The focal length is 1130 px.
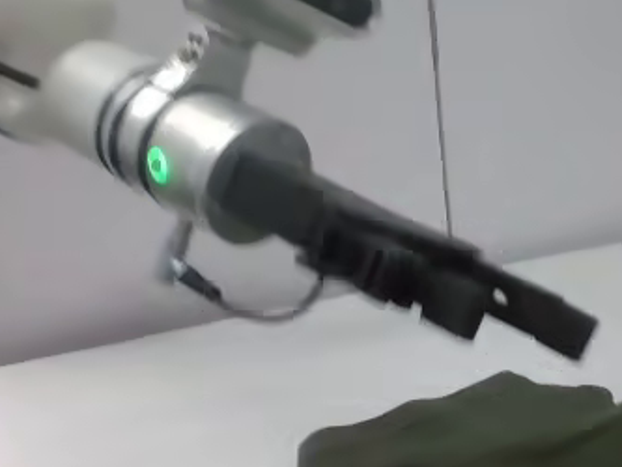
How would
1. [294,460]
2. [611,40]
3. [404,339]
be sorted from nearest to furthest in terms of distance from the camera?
[294,460] → [404,339] → [611,40]

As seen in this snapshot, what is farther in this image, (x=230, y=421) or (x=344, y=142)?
(x=344, y=142)

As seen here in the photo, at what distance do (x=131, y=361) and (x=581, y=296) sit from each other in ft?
1.13

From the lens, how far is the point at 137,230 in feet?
2.94

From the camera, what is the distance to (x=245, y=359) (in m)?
0.82

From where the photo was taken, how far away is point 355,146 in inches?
36.27

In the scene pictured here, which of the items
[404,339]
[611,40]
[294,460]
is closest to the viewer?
[294,460]

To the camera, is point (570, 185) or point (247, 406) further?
point (570, 185)

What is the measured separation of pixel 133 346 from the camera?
2.874 feet

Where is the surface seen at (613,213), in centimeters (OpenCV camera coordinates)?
(27.1, -1.8, 99.9)

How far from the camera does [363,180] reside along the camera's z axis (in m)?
0.93

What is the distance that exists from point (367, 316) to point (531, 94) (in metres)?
0.24

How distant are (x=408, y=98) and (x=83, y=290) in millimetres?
300

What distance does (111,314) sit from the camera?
90.6 cm

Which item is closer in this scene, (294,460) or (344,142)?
(294,460)

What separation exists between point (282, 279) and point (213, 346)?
4.18 inches

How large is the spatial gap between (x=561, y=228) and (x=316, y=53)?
274 mm

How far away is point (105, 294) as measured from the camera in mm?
901

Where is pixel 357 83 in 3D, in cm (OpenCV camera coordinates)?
(3.8, -12.1, 90.9)

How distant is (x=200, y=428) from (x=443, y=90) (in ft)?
1.21

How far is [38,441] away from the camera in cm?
72.7

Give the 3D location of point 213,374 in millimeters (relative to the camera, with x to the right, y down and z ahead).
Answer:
(-67, 98, 796)

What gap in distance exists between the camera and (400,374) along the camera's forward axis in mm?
754
